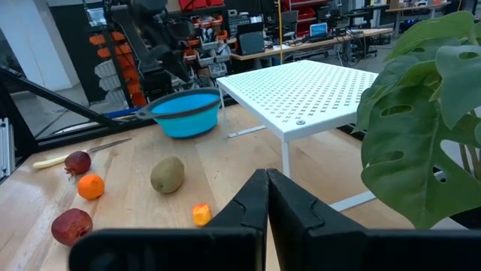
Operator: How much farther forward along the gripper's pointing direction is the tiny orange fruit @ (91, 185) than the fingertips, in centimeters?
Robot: 25.9 cm
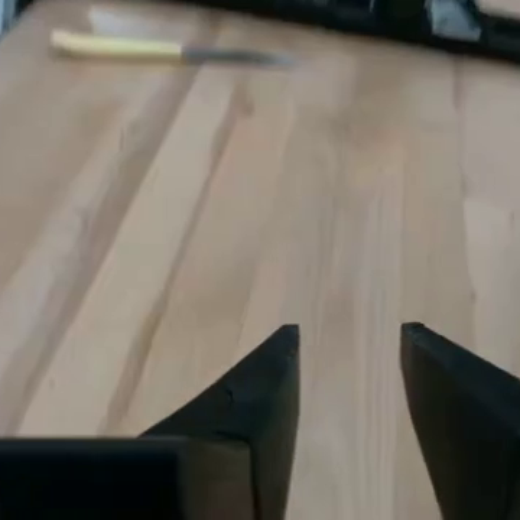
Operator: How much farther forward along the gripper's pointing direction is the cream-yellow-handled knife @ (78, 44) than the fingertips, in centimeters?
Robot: 34.4 cm
